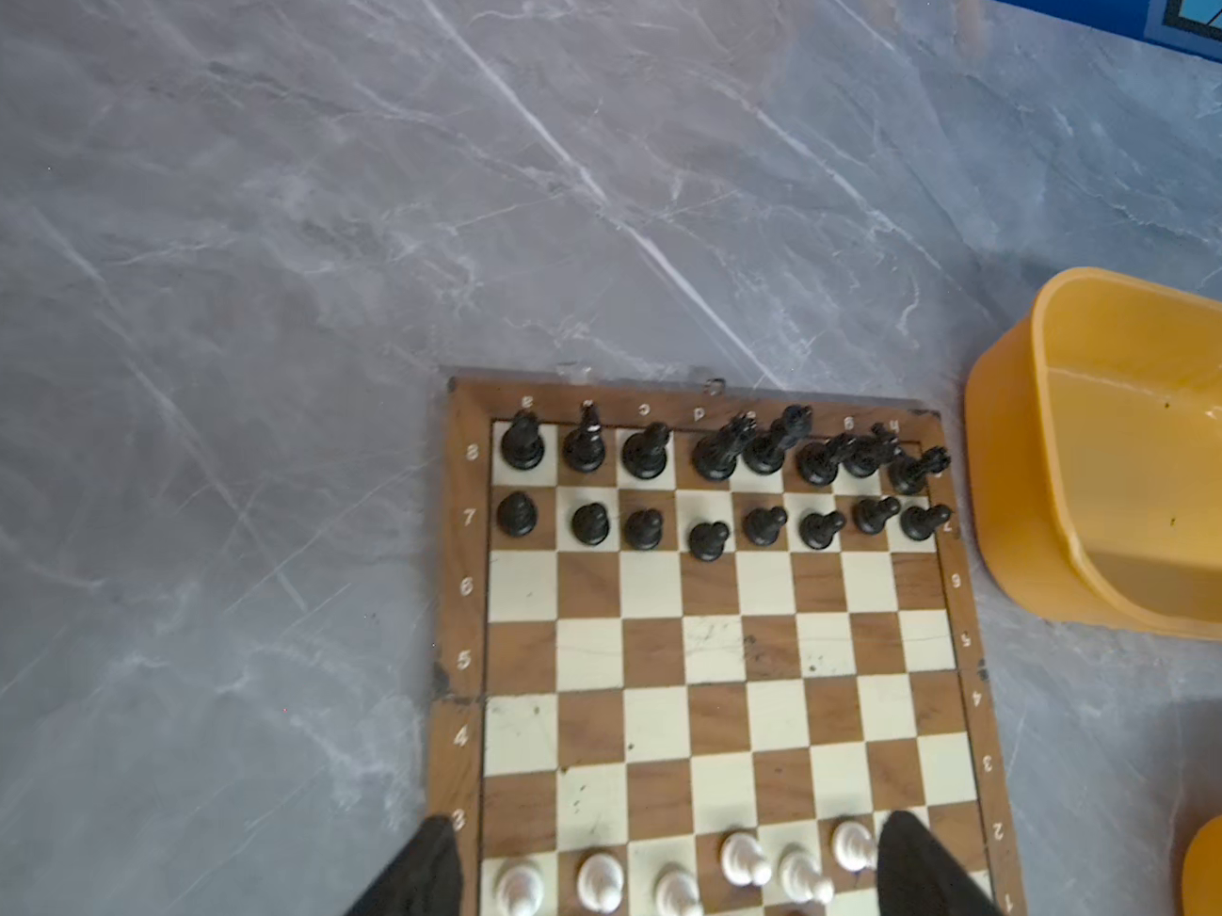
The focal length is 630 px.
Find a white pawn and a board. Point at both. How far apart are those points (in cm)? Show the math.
White pawn: at (742, 855), depth ≈ 23.3 cm
Board: at (667, 698), depth ≈ 25.0 cm
Difference in the image plane ≈ 5.6 cm
Depth difference = 25.0 - 23.3 = 1.7 cm
Straight-line distance = sqrt(difference in the image plane^2 + depth difference^2) = sqrt(5.6^2 + 1.7^2) = 5.9 cm
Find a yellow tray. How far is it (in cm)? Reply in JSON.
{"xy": [1200, 486], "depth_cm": 37.9}
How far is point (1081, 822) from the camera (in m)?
0.30
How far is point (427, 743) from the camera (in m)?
0.24
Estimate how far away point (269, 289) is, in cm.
27.0
